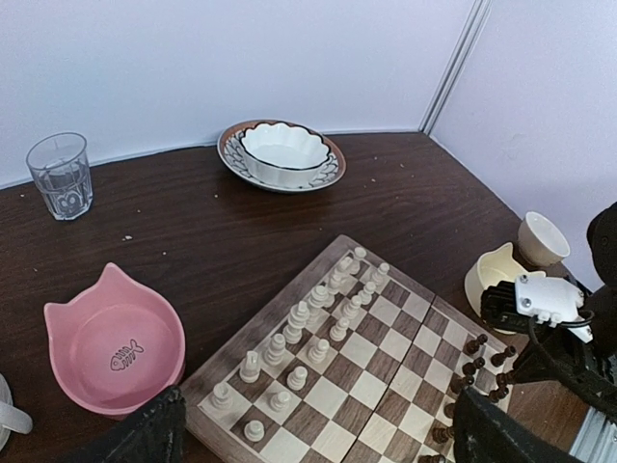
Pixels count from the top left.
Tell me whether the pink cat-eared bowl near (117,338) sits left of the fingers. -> Yes
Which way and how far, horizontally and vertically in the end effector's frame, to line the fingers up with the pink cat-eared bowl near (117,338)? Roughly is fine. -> 8 in left, then 4 in down
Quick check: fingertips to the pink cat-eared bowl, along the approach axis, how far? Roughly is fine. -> 5 in
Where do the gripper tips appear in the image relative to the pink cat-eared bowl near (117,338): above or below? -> Below
